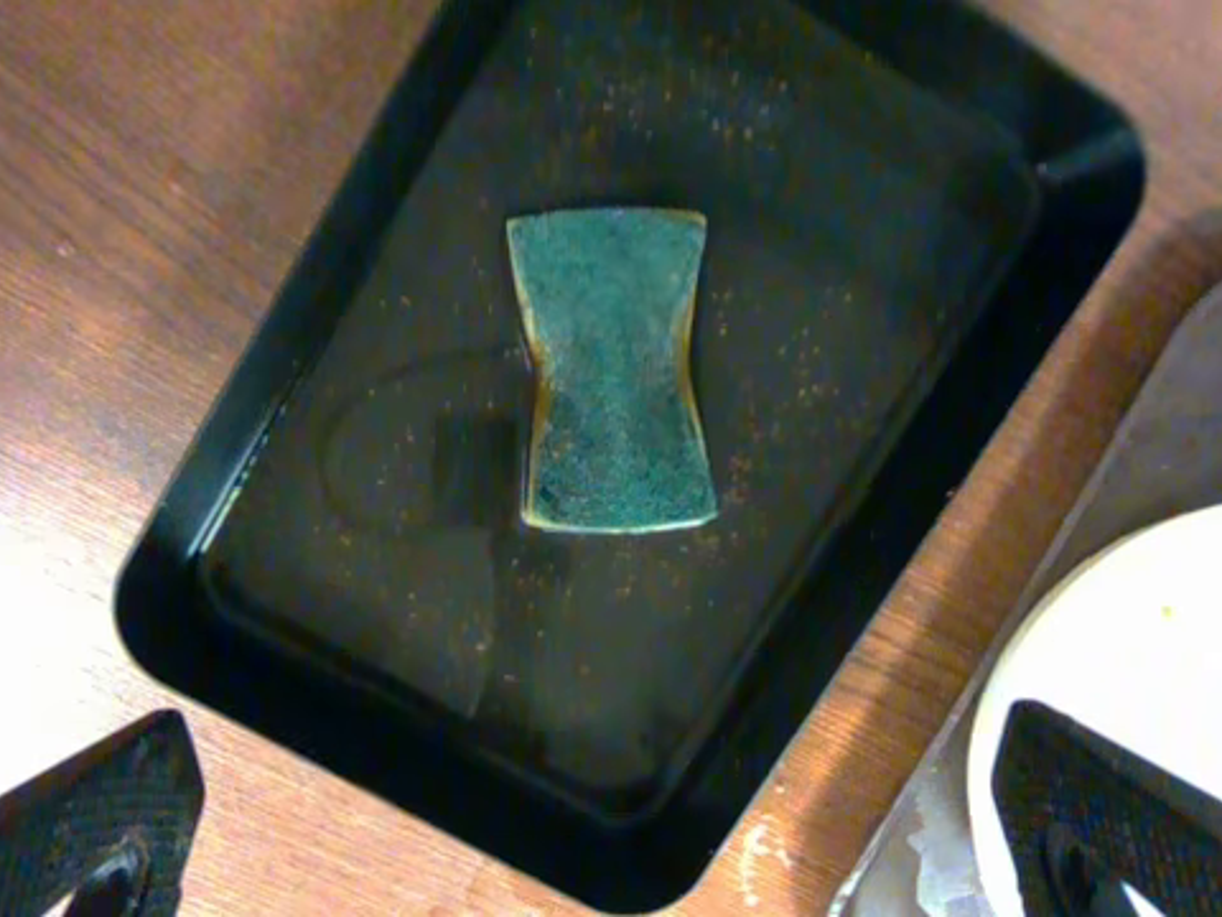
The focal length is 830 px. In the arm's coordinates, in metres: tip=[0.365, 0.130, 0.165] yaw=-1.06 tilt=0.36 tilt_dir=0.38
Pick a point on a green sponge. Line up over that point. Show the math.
Green sponge: at (612, 370)
Where the gripper would land: (576, 525)
Offset right in the picture ≈ 0.010 m
Offset up in the picture ≈ 0.044 m
Picture right, in the arm's axes = (cos(yaw), sin(yaw)) = (cos(-1.06), sin(-1.06)) = (0.489, -0.872)
Picture up, in the arm's axes = (-sin(yaw), cos(yaw)) = (0.872, 0.489)
Move = offset right × picture right + offset up × picture up = 0.010 × (0.489, -0.872) + 0.044 × (0.872, 0.489) = (0.043, 0.013) m
Goal = tip + move = (0.365, 0.130) + (0.043, 0.013) = (0.408, 0.143) m
Distance to move = √(0.043² + 0.013²) = 0.045 m
Lined up before moving (within 0.02 m)? 0.045 ≥ 0.02, so no
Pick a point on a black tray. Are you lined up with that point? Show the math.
Black tray: at (856, 281)
Where the gripper would land: (576, 525)
Offset right in the picture ≈ 0.089 m
Offset up in the picture ≈ 0.074 m
Picture right, in the arm's axes = (cos(yaw), sin(yaw)) = (cos(-1.06), sin(-1.06)) = (0.489, -0.872)
Picture up, in the arm's axes = (-sin(yaw), cos(yaw)) = (0.872, 0.489)
Move = offset right × picture right + offset up × picture up = 0.089 × (0.489, -0.872) + 0.074 × (0.872, 0.489) = (0.108, -0.041) m
Goal = tip + move = (0.365, 0.130) + (0.108, -0.041) = (0.473, 0.089) m
Distance to move = √(0.108² + (-0.041)²) = 0.116 m
Lined up (within 0.02 m)? 0.116 ≥ 0.02, so no
